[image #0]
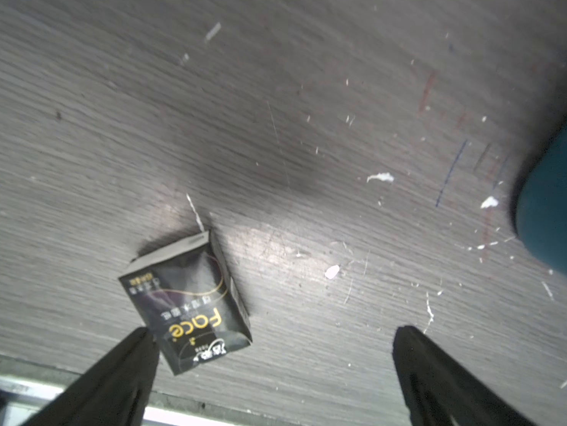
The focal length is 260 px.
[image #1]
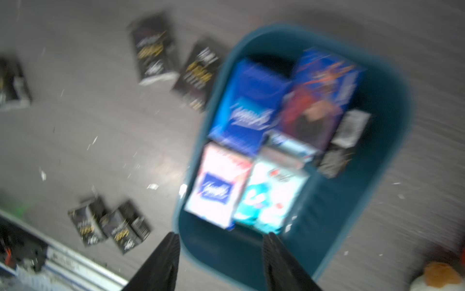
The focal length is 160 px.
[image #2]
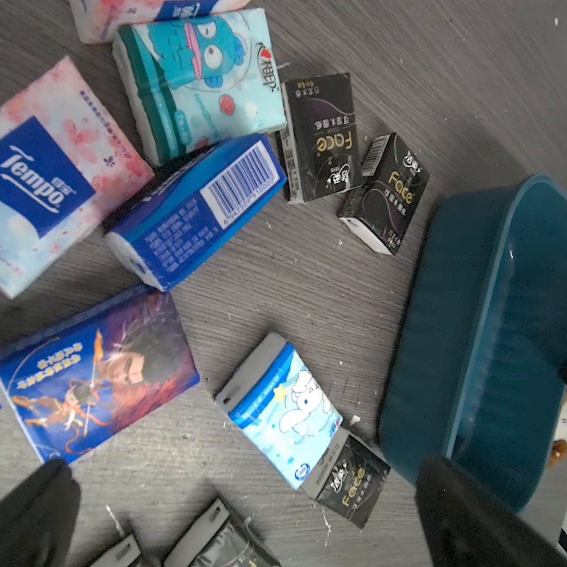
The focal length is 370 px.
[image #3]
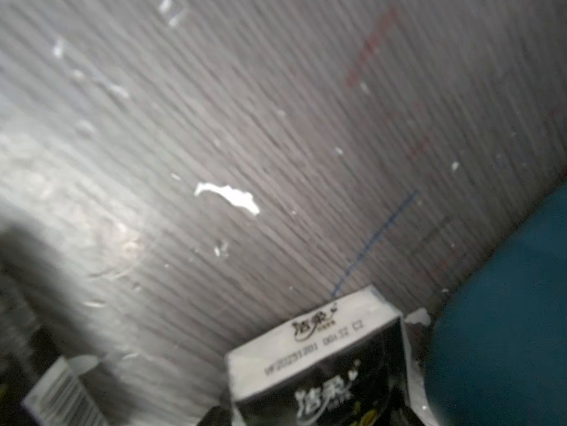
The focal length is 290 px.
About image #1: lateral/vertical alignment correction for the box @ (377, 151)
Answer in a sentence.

The move is 5.5 inches right and 0.7 inches up.

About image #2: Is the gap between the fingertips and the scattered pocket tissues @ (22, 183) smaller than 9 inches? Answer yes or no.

Yes.

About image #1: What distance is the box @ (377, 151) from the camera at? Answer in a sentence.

The camera is 5.8 inches from the box @ (377, 151).

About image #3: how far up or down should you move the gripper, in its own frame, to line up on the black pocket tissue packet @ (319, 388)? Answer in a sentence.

Move 1.0 inches up.

